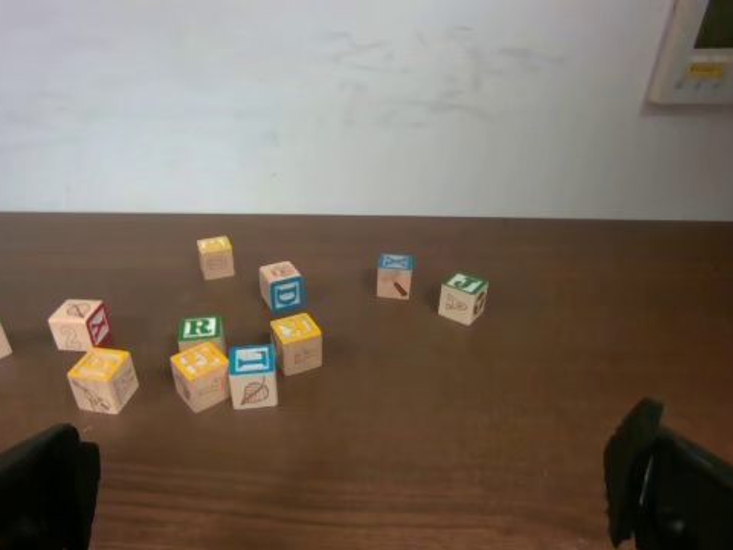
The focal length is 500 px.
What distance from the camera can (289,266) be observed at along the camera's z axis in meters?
0.450

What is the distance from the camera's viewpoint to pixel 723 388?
38.1cm

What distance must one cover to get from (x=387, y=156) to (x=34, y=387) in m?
0.443

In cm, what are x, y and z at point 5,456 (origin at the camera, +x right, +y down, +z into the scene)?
(-5.5, 2.7, 7.0)

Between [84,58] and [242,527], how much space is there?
21.20 inches

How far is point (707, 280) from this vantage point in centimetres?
52.4

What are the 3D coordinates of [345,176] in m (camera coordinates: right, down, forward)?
(-0.027, -0.124, 0.622)

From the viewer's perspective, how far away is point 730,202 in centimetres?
65.2

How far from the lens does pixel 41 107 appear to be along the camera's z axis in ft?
1.836

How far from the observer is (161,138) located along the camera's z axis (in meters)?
0.586

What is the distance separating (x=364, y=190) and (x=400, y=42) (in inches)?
6.92

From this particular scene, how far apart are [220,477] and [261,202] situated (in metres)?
0.411

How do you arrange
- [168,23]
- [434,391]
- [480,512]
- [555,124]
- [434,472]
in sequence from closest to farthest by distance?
[480,512] → [434,472] → [434,391] → [168,23] → [555,124]

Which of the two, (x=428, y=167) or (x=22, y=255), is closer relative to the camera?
(x=22, y=255)

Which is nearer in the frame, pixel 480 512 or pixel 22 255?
pixel 480 512

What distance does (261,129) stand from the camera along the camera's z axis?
0.588 meters

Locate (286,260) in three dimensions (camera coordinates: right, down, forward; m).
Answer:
(-0.087, -0.016, 0.529)

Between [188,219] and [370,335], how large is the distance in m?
0.325

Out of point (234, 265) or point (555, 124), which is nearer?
point (234, 265)

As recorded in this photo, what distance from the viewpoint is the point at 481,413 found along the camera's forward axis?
0.344 m

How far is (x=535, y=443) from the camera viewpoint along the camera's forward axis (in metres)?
0.324

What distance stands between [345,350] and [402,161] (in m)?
0.302

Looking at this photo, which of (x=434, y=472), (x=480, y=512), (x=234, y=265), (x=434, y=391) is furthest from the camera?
(x=234, y=265)
